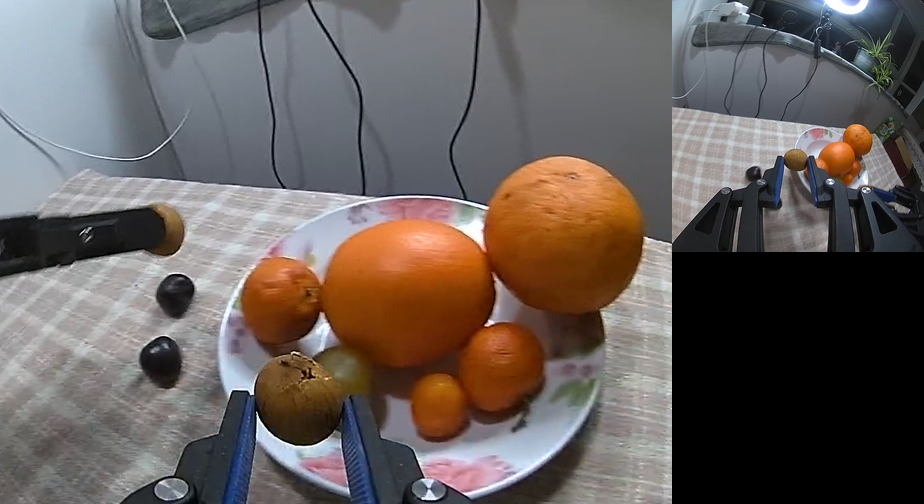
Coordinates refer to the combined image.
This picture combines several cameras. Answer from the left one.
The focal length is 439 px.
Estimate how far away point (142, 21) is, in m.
0.465
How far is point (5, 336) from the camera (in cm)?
28.7
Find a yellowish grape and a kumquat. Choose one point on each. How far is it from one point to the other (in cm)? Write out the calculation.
Yellowish grape: pixel (351, 370), depth ≈ 16.8 cm
Kumquat: pixel (439, 406), depth ≈ 15.8 cm
Gap across the image ≈ 3.6 cm
Depth gap = 16.8 − 15.8 = 1.0 cm
Total distance = √(gap across the image² + depth gap²) = √(3.6² + 1.0²) = 3.7 cm
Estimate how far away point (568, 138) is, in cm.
35.9
